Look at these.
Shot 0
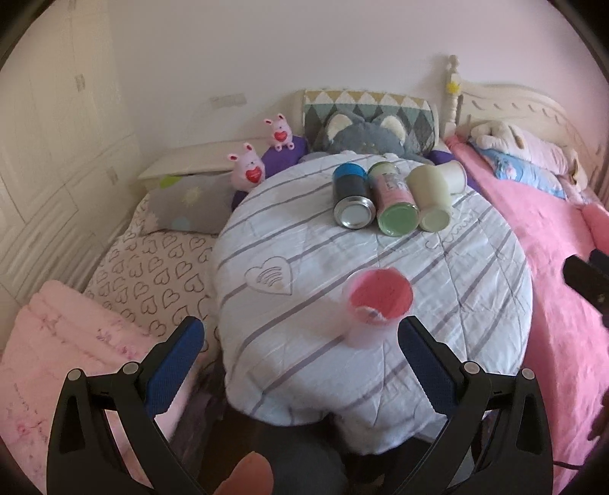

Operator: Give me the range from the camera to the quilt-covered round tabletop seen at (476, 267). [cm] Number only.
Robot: 28.1
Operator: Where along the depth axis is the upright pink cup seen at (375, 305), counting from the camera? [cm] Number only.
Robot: 21.2
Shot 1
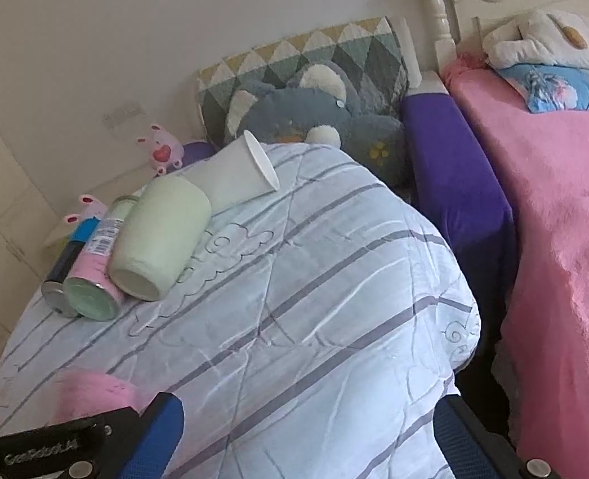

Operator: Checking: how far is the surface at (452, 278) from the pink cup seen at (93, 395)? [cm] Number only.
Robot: 33.6
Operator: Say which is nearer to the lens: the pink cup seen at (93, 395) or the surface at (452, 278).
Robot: pink cup seen at (93, 395)
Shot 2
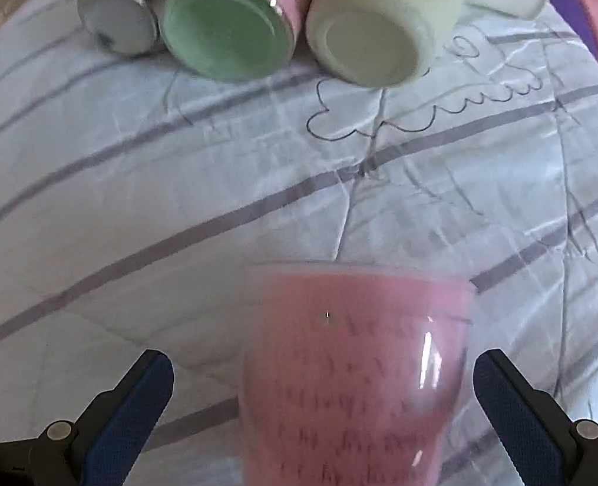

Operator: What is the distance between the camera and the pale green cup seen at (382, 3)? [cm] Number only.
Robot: 12.1
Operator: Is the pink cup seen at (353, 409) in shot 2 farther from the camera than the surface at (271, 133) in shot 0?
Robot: nope
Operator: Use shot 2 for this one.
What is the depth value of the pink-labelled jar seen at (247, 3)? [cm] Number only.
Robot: 12.5
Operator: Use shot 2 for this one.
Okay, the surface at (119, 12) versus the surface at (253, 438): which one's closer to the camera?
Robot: surface at (253, 438)
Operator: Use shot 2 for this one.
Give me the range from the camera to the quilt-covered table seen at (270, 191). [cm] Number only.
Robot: 15.0
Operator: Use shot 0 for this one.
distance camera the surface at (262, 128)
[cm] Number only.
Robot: 132.2
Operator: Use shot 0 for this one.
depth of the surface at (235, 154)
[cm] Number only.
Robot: 65.5
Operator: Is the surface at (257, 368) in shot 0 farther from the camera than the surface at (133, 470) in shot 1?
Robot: yep
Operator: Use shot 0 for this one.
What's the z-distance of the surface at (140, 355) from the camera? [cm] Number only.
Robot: 47.4
